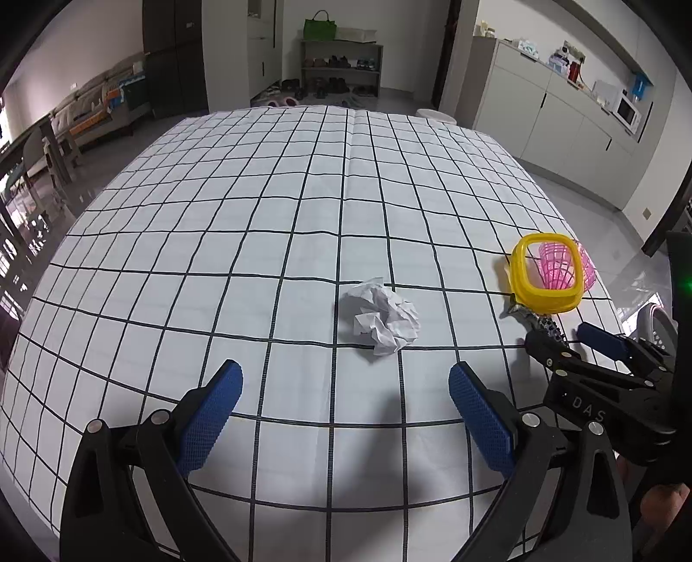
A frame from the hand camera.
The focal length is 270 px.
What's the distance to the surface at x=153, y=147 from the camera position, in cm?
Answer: 32.4
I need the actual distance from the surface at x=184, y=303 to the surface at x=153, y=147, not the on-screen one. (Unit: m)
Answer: 0.381
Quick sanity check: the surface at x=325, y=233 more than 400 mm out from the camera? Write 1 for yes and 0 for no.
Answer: 0
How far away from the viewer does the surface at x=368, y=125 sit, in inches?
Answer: 14.7
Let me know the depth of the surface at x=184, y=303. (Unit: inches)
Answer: 6.3
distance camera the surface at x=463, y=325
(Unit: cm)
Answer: 16.8
